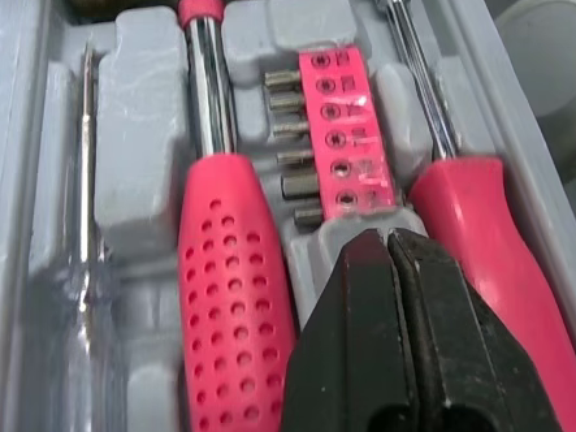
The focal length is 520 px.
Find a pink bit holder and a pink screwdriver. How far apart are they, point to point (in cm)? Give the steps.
Pink bit holder: at (337, 129), depth ≈ 11.8 cm
Pink screwdriver: at (497, 260), depth ≈ 9.8 cm
Gap in the image plane ≈ 4.1 cm
Depth gap = 11.8 − 9.8 = 2.0 cm
Total distance = √(gap in the image plane² + depth gap²) = √(4.1² + 2.0²) = 4.6 cm
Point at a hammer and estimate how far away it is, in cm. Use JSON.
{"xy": [219, 260], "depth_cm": 10.1}
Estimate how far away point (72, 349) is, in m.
0.10
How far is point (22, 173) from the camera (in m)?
0.11
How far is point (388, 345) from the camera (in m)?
0.06
